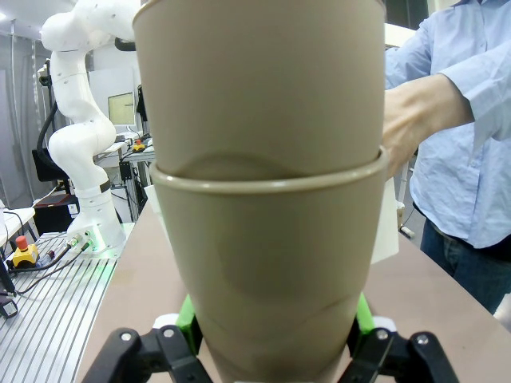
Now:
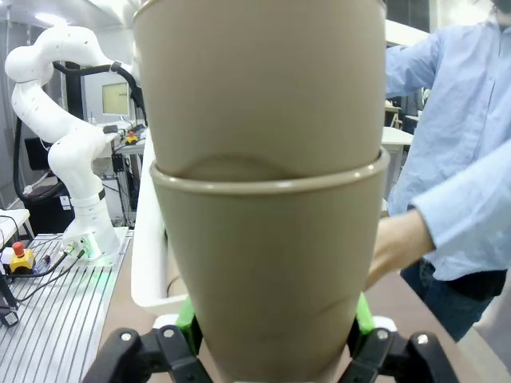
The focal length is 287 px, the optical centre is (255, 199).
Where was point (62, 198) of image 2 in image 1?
[70, 206]
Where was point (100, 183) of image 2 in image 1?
[103, 176]
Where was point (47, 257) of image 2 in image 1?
[51, 252]
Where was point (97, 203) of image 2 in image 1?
[100, 194]
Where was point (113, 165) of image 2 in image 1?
[121, 173]
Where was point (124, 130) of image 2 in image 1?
[131, 139]
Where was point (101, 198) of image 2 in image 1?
[103, 190]
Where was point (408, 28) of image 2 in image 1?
[407, 30]
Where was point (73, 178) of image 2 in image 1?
[75, 168]
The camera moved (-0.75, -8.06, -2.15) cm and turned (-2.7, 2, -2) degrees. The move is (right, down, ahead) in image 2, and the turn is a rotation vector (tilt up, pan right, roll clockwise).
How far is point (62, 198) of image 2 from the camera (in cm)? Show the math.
Same point in image 1: (70, 206)
Lens distortion: too large to triangulate
Estimated depth ≈ 187.1 cm
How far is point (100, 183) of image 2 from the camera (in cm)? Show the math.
Same point in image 1: (103, 176)
Lens distortion: too large to triangulate
Estimated depth ≈ 79.6 cm
